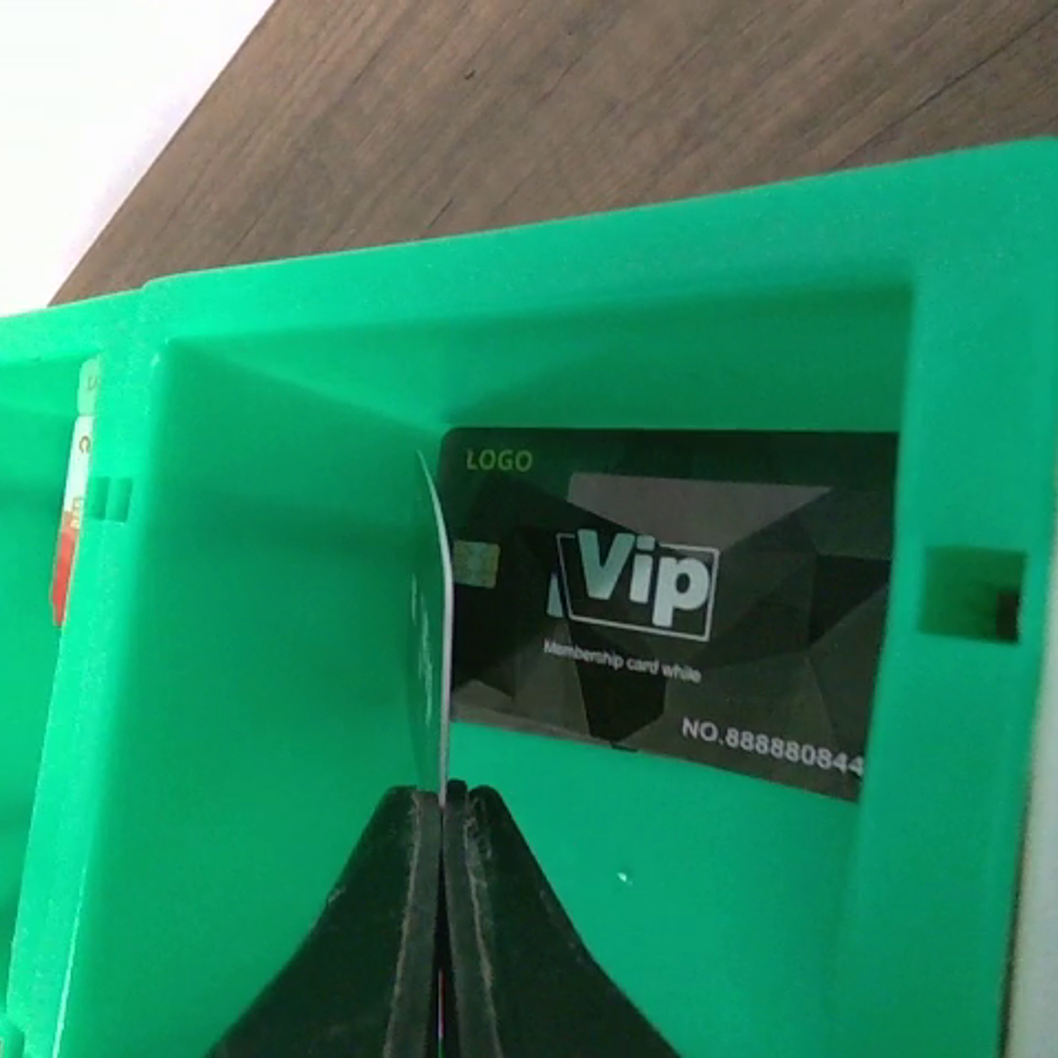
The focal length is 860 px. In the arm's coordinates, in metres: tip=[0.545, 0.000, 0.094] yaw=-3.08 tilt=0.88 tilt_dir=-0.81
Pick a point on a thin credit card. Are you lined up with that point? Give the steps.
Thin credit card: at (668, 594)
Going straight down, the gripper lands at: (689, 787)
Error right in the image ~ 0.004 m
Error up in the image ~ 0.033 m
Image right, in the arm's axes = (cos(yaw), sin(yaw)) = (cos(-3.08), sin(-3.08)) = (-0.998, -0.062)
Image up, in the arm's axes = (-sin(yaw), cos(yaw)) = (0.062, -0.998)
Move = error right * image right + error up * image up = 0.004 * (-0.998, -0.062) + 0.033 * (0.062, -0.998) = (-0.002, -0.033) m
Goal = tip + move = (0.545, 0.000) + (-0.002, -0.033) = (0.543, -0.033) m
Distance to move = sqrt((-0.002)**2 + (-0.033)**2) = 0.033 m
Lined up (within 0.02 m)? 0.033 >= 0.02, so no
